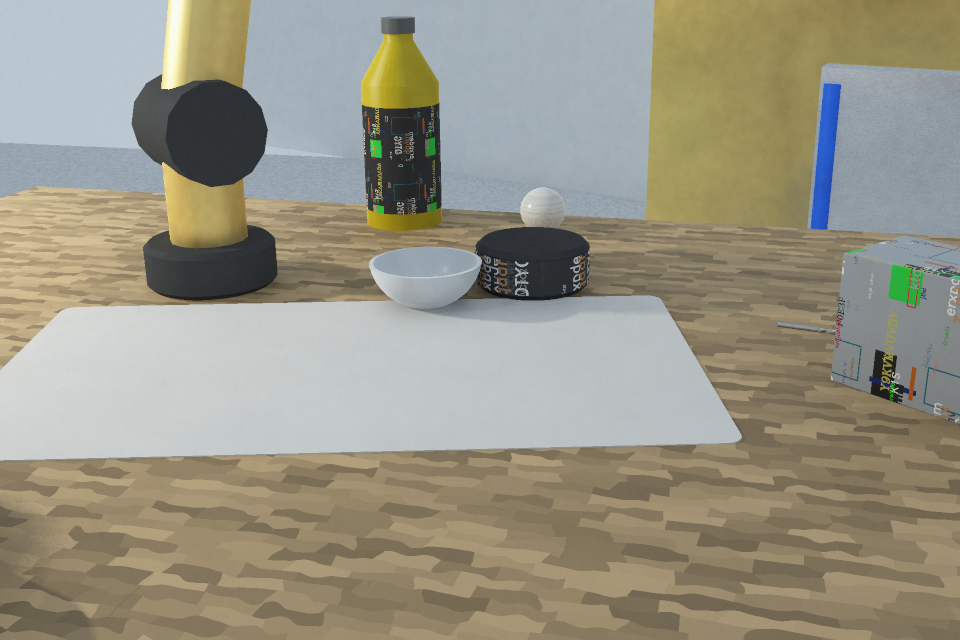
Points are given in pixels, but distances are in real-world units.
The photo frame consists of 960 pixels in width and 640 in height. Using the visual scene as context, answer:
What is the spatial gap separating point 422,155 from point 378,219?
71mm

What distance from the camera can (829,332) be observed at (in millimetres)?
722

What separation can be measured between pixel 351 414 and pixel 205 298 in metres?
0.24

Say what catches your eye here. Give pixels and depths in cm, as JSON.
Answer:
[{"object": "bowl", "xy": [425, 266], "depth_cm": 82.1}, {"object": "can", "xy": [533, 263], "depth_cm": 78.0}]

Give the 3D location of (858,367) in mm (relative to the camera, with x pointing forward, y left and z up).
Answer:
(630, -217, -27)

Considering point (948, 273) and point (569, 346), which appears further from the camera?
point (569, 346)

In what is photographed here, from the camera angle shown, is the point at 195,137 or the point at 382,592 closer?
the point at 382,592

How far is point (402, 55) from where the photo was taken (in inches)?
37.47

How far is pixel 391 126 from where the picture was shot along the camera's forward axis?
3.141 feet

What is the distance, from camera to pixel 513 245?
804 millimetres

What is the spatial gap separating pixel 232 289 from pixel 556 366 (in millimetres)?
269

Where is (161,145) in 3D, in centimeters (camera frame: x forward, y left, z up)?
(77.2, 22.4, 12.3)

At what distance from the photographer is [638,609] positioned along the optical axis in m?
0.43

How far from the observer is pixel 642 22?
4.35m

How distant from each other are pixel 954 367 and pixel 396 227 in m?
0.53

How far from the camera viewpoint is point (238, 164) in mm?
791

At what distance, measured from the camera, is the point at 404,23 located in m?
0.95

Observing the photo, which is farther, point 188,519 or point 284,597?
point 188,519
